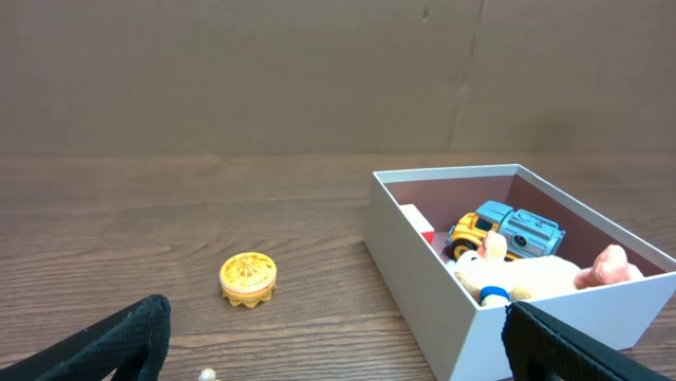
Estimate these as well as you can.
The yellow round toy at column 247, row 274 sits 9 inches from the gripper's fingertips.
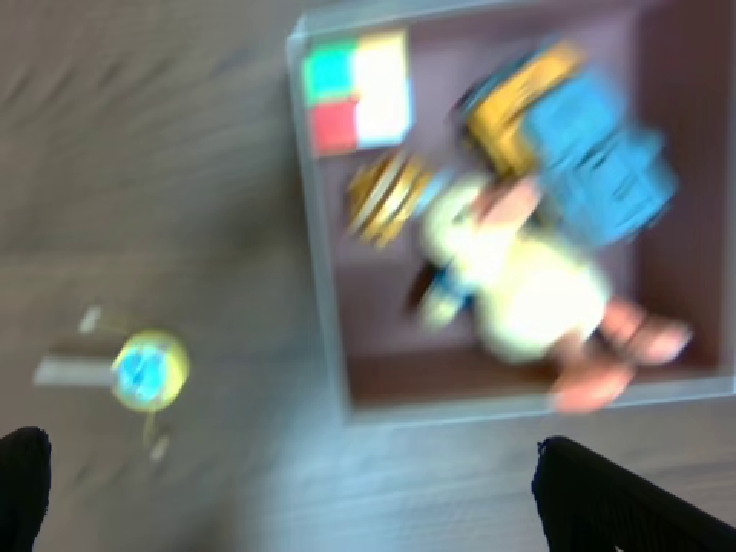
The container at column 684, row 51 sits 11 inches from the gripper's fingertips.
